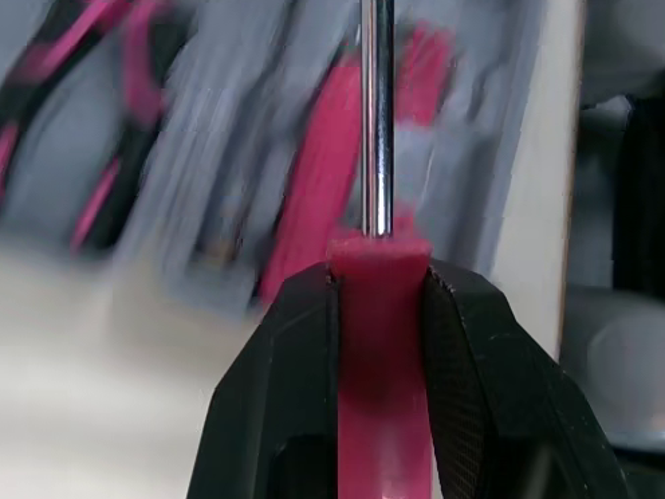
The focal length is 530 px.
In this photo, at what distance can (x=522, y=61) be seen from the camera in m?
0.225

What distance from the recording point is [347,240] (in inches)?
3.47

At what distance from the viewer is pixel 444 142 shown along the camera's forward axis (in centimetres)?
21.0

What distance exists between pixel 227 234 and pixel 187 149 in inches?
1.34

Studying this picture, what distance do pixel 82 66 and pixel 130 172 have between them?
43mm

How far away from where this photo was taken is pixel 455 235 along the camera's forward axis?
21.2 centimetres

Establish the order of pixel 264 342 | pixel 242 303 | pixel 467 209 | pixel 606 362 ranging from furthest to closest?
1. pixel 606 362
2. pixel 467 209
3. pixel 242 303
4. pixel 264 342

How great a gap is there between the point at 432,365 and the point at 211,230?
0.121 m

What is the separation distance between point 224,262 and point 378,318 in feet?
0.355

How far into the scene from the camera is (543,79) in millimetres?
238

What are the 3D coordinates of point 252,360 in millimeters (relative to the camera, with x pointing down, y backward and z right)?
(14, -68, -10)

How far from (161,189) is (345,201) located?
0.218ft

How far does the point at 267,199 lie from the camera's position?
0.196m

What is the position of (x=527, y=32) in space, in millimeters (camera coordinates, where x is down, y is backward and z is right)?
(-95, -228, 85)

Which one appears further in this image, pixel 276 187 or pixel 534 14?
pixel 534 14

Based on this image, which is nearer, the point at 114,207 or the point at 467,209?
the point at 114,207

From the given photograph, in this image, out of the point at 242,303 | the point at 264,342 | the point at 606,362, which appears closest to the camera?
the point at 264,342

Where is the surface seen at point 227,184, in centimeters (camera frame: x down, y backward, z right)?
(-2.4, -19.1, -3.8)

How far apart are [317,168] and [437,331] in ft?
0.416

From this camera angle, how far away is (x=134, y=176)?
0.619 feet

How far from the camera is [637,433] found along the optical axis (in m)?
0.301

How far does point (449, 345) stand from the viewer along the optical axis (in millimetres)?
75
